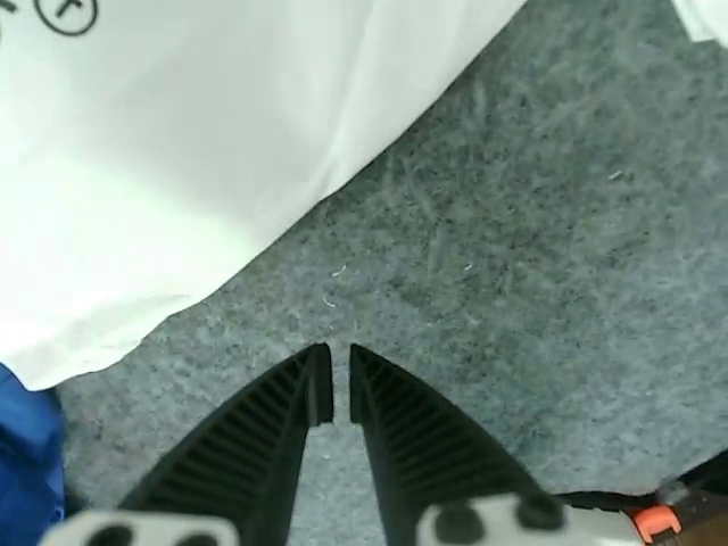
In terms of distance from the camera, by what margin does the spot at pixel (577, 155) exceed the spot at pixel (502, 511)? Reply in plain English. Answer: I'd say 7.0 cm.
20 cm: is the spot at pixel (489, 289) farther than that from the camera? Return a boolean. Answer: False
In terms of depth, which comes first from the camera: the spot at pixel (592, 47) or the spot at pixel (452, 239)? Reply in plain English. Answer: The spot at pixel (592, 47), by the look of it.
What's the camera's distance to the spot at pixel (514, 282)? Reply in plain English. Answer: It's roughly 16.7 cm from the lens.
Compute the depth of the spot at pixel (458, 175) in camera coordinates. Reply in plain English. Answer: Somewhere near 14.5 cm.
Could you work out the distance between the spot at pixel (577, 155) and the spot at pixel (514, 282)? Reply in plain English. Answer: 4.4 cm
what's the real distance the spot at pixel (489, 289) to the spot at pixel (502, 511)
Reply in plain English. Answer: Roughly 9.9 cm.
